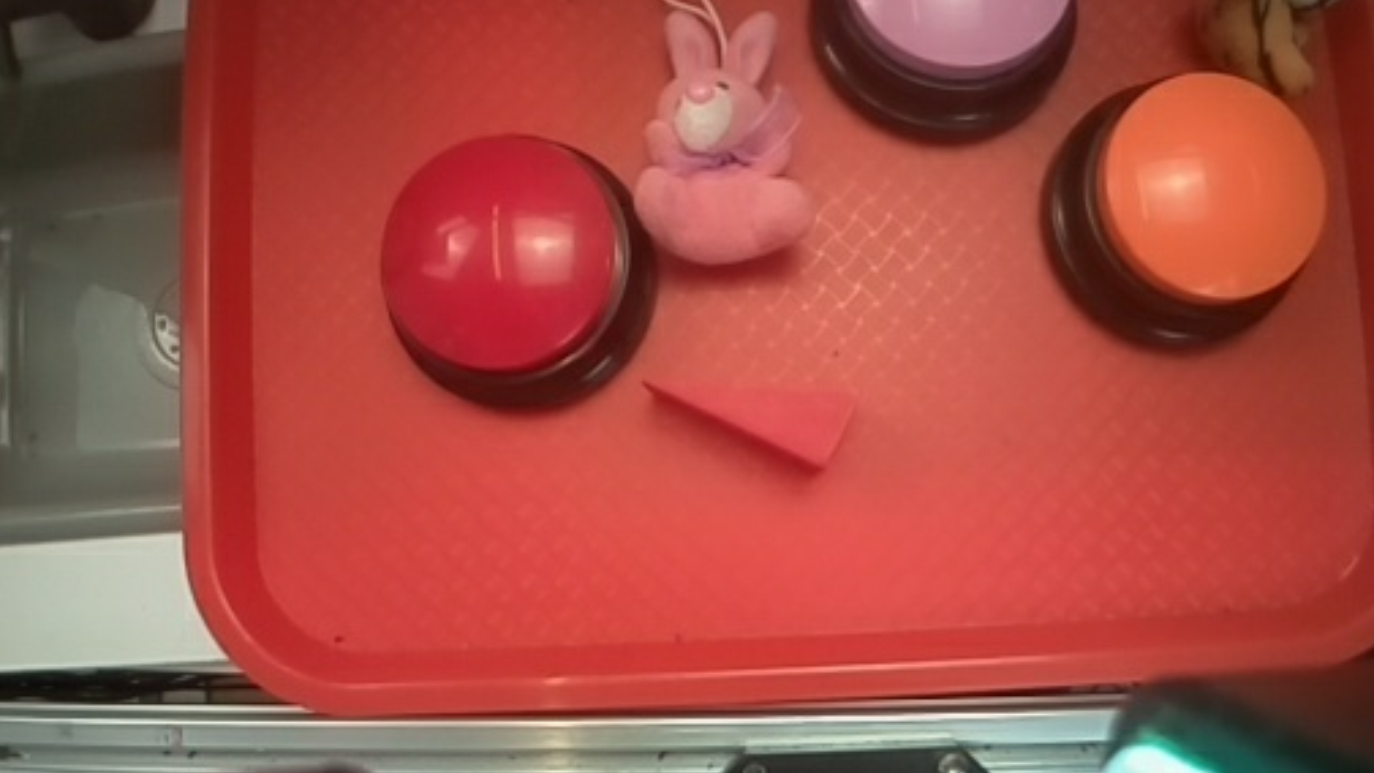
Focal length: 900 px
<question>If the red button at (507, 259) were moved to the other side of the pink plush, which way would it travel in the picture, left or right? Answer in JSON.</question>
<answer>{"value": "right"}</answer>
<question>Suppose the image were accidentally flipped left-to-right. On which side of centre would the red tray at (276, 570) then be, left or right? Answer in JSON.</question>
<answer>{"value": "right"}</answer>
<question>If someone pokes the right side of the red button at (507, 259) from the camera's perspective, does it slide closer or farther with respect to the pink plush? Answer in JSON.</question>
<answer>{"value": "farther"}</answer>
